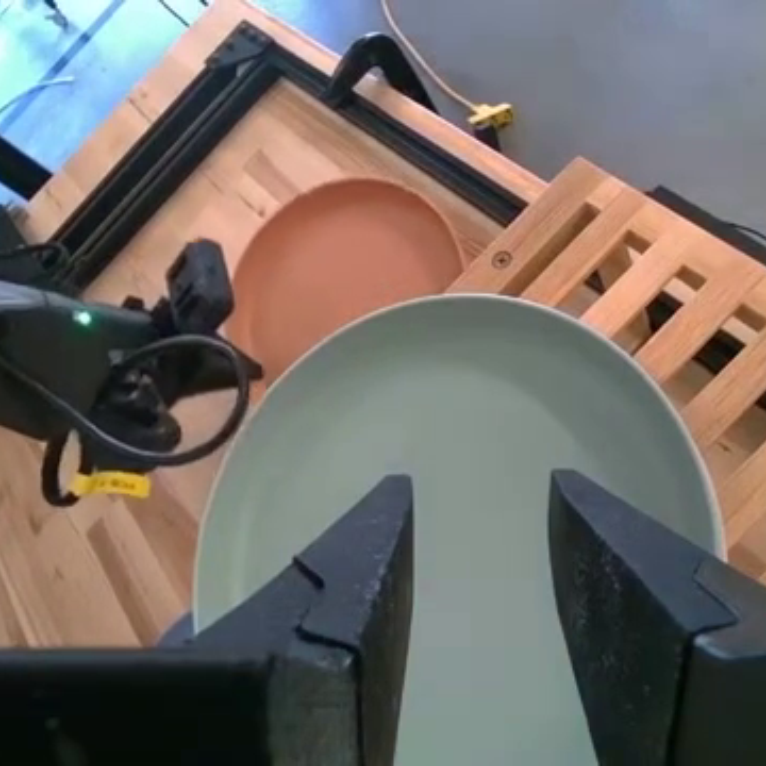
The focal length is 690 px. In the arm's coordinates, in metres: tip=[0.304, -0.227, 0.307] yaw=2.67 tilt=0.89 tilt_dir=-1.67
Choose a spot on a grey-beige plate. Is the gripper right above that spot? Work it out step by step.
Grey-beige plate: at (467, 392)
Where the gripper would land: (678, 654)
Error right in the picture ≈ -0.045 m
Error up in the picture ≈ 0.079 m
Picture right, in the arm's axes = (cos(yaw), sin(yaw)) = (cos(2.67), sin(2.67)) = (-0.891, 0.454)
Picture up, in the arm's axes = (-sin(yaw), cos(yaw)) = (-0.454, -0.891)
Move = error right · picture right + error up · picture up = -0.045 · (-0.891, 0.454) + 0.079 · (-0.454, -0.891) = (0.004, -0.091) m
Goal = tip + move = (0.304, -0.227) + (0.004, -0.091) = (0.308, -0.318) m
Distance to move = √(0.004² + (-0.091)²) = 0.091 m
Lined up (within 0.02 m)? 0.091 ≥ 0.02, so no
